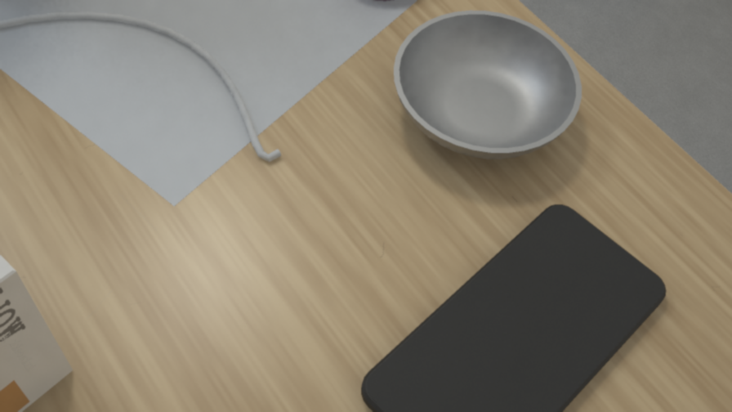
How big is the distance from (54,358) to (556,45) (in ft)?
0.990

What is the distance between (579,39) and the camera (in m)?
1.699

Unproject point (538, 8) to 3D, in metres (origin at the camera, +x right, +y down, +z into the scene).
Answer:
(0.355, -0.406, 1.741)

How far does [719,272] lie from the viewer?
0.424 m

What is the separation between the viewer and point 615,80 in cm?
164.4

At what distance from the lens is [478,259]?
0.419 metres

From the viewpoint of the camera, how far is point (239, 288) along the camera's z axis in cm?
40.2

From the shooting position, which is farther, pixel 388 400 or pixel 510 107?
pixel 510 107

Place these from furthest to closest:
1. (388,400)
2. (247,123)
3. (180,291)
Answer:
(247,123) > (180,291) > (388,400)

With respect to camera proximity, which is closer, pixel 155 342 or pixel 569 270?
pixel 155 342

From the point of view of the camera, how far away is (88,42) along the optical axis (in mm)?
481

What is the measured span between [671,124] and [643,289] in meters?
1.279

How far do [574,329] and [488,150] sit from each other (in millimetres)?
97

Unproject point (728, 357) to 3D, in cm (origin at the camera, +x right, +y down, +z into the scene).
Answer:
(17.0, 7.1, 39.8)

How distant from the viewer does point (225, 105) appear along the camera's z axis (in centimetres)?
46.2

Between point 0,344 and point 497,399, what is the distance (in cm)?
20.5

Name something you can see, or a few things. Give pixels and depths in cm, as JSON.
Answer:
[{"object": "bowl", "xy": [487, 83], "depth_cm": 47.9}, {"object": "phone", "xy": [522, 325], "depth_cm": 39.1}]

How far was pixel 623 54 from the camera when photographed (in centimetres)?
168.4
